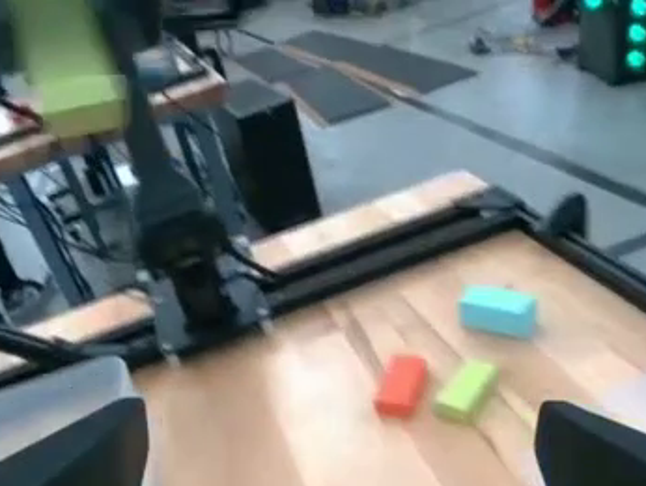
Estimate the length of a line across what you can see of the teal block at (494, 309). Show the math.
True span ≈ 6.8 cm
Edges: (459, 303), (536, 318)
Span in pixels = √((536 − 459)² + (318 − 303)²) = 78 px
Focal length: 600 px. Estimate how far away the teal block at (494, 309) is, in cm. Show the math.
Depth = focal length × true span ÷ span in pixels = 600 × 6.8 ÷ 78 = 52.3 cm
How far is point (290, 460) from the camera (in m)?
0.49
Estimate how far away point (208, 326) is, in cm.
64.1
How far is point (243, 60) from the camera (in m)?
5.26
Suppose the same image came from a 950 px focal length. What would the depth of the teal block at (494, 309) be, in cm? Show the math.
Depth = focal length × true span ÷ span in pixels = 950 × 6.8 ÷ 78 = 82.8 cm
